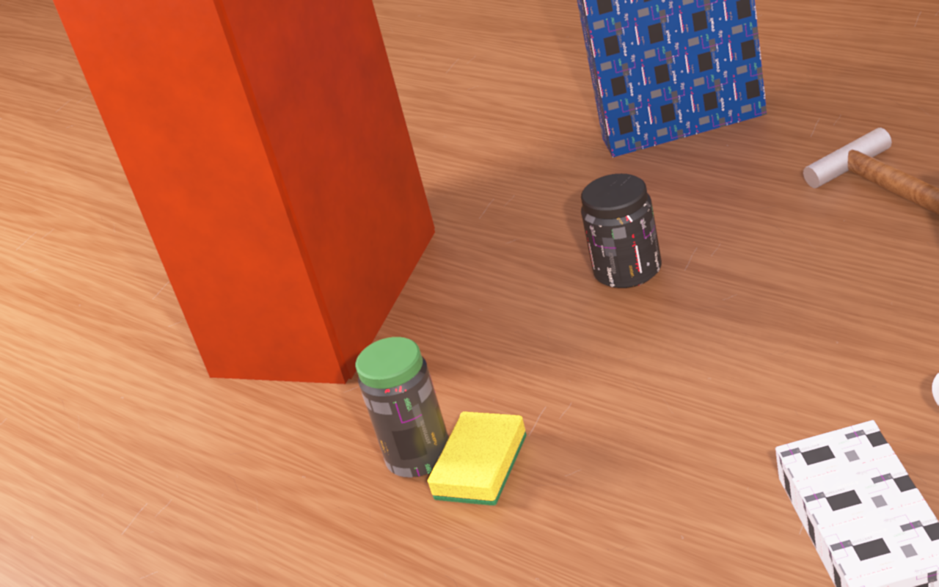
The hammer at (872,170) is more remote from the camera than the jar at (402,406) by 0.3 metres.
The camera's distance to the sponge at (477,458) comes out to 1.3 metres.
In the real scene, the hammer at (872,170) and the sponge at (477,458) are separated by 0.6 metres, point to point.
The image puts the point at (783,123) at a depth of 1.8 metres.
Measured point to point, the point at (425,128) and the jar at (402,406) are 0.7 metres apart.
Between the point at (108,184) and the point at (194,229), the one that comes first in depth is the point at (194,229).
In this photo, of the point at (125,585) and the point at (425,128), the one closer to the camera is the point at (125,585).
